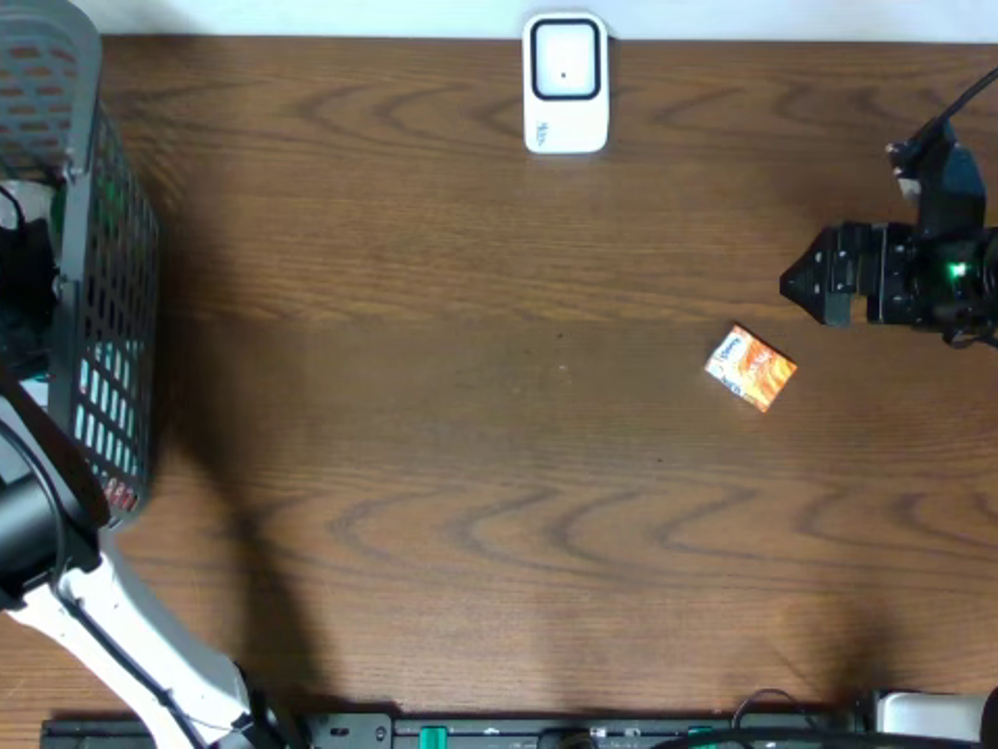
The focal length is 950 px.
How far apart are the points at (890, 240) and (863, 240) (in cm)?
2.1
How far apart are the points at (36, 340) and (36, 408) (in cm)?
30.2
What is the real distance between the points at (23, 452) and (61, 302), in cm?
33.6
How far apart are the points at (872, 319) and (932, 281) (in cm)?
4.2
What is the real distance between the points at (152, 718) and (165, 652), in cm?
5.5
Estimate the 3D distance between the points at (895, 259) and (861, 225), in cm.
3.2
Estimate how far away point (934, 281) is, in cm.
59.4
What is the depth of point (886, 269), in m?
0.60
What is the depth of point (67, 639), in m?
0.57
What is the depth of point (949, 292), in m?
0.59
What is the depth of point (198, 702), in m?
0.64
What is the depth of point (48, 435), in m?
0.53
